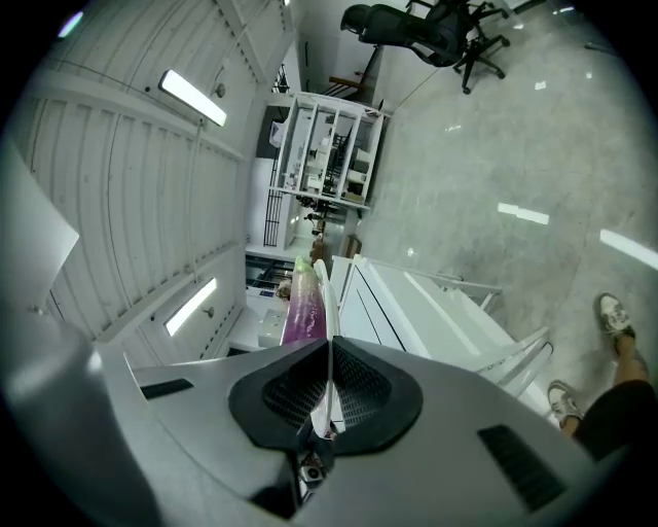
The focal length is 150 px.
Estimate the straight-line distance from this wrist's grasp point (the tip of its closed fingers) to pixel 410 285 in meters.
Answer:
0.348

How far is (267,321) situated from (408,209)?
138.03 inches

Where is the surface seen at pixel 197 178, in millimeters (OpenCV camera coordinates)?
(-2035, -1267, 1712)

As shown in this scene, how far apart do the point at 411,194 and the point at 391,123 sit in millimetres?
1907

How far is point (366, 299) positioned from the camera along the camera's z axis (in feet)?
1.826

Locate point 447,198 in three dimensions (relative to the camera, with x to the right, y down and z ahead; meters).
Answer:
(0.940, -0.536, 1.057)

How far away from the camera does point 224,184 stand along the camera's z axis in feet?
8.051

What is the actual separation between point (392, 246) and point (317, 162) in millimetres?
2381

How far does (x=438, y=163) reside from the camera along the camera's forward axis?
1.151m

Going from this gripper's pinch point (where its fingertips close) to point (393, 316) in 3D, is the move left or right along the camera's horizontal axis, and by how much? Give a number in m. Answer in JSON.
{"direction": "right", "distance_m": 0.156}

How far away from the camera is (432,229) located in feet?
4.014

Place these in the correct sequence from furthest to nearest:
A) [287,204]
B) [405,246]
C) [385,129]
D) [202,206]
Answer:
[287,204]
[385,129]
[202,206]
[405,246]

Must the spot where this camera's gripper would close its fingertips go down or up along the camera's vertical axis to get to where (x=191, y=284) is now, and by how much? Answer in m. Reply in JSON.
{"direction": "down", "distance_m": 0.298}

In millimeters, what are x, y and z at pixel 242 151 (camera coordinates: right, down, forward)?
(-1940, -2357, 2592)

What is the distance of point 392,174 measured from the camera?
209.4 centimetres

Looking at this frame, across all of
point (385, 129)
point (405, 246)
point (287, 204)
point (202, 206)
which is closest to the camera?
point (405, 246)

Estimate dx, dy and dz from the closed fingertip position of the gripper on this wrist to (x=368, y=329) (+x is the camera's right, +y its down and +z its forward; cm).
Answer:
(12.4, 17.1, 38.4)

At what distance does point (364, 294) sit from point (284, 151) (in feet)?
9.923

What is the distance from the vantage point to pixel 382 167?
8.024 ft

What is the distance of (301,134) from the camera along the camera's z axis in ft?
9.035

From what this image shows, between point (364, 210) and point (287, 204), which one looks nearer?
point (364, 210)

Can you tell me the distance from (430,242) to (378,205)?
4.798 feet

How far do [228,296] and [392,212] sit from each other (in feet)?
13.328

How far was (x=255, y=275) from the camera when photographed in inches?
241.53

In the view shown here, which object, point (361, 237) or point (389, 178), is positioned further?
point (361, 237)

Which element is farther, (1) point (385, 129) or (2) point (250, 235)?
(2) point (250, 235)

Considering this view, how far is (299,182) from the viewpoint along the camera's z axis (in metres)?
2.608
